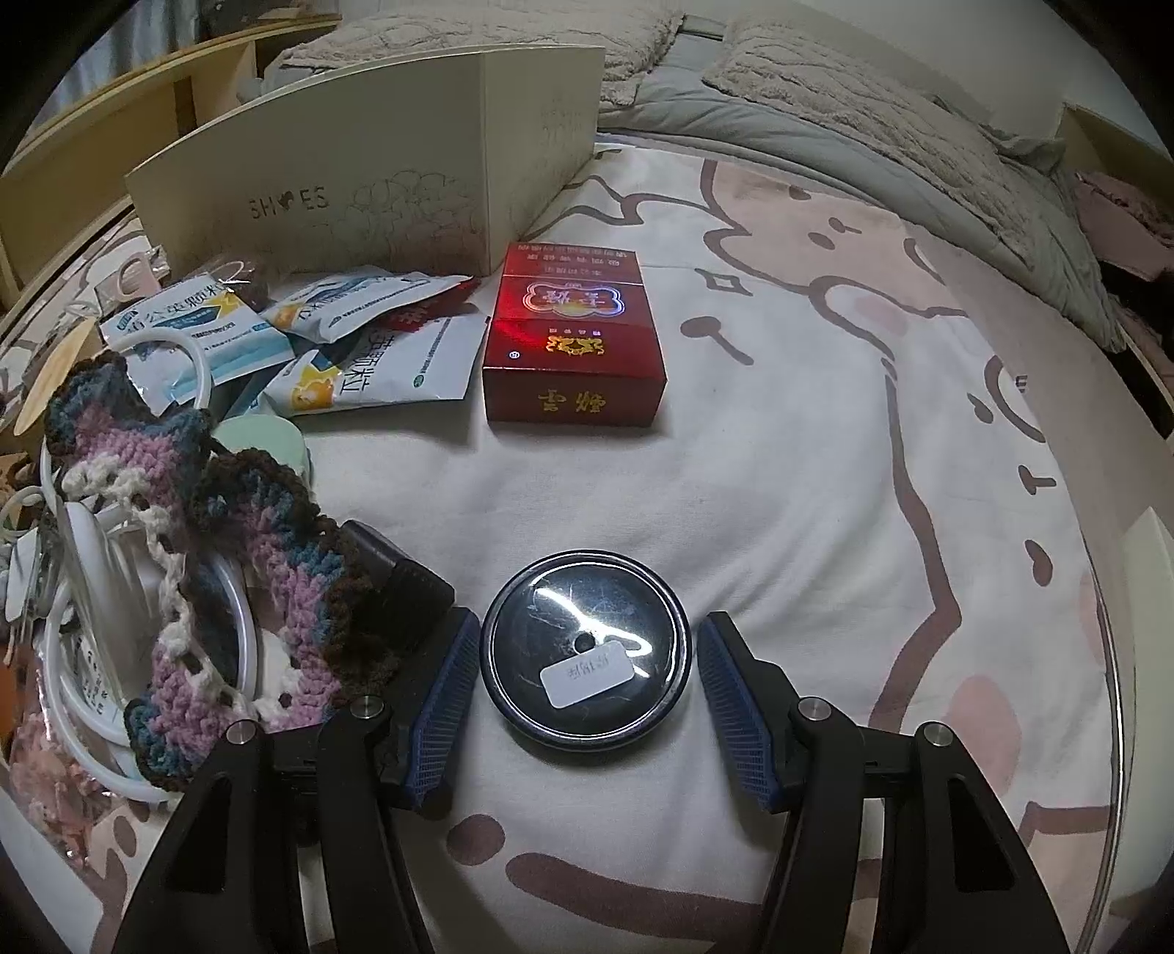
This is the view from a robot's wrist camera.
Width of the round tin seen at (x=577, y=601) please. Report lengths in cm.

About 4.6 centimeters, judging by the image.

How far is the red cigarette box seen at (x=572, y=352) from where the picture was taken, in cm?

Around 13.1 centimeters.

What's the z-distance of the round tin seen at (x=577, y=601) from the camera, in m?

About 0.100 meters.

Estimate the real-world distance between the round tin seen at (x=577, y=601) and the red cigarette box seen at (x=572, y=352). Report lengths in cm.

7.4 centimeters

